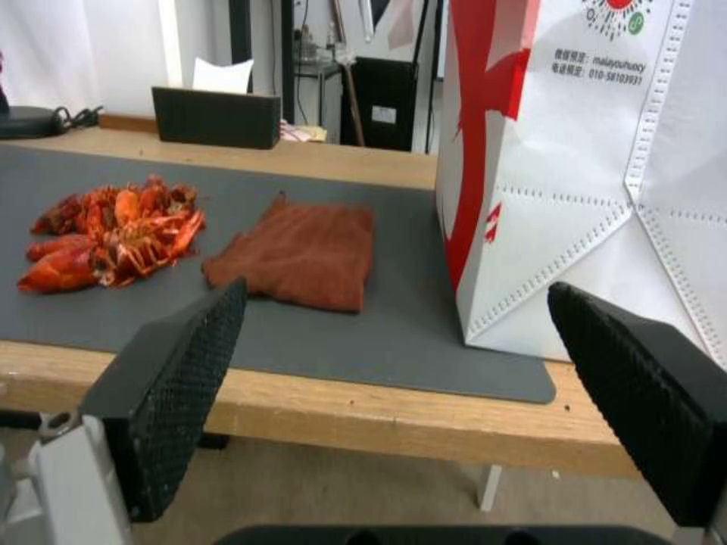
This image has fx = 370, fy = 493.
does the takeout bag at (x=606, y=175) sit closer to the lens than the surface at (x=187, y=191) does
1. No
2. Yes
2
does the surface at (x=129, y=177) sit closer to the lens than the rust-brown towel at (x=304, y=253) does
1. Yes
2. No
2
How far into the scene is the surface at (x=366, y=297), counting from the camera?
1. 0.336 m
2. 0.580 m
1
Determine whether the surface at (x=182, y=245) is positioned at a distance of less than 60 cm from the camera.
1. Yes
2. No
1
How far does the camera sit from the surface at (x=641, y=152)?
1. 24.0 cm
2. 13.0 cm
1
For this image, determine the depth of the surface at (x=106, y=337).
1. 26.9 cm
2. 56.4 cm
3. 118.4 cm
1
